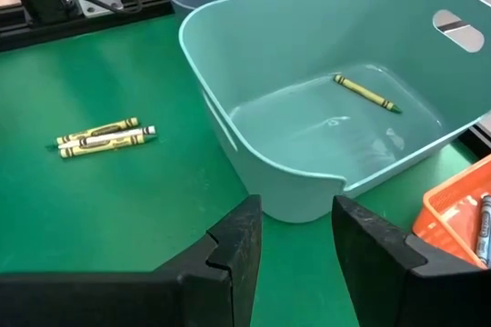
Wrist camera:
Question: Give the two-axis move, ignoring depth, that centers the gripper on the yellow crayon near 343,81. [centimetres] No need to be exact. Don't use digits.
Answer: right: seven centimetres and up: two centimetres

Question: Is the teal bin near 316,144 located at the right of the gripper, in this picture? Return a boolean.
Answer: true

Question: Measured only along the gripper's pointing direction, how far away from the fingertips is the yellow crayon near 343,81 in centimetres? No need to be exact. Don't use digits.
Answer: twenty-eight centimetres

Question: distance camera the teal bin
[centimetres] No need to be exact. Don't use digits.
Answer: thirty-two centimetres

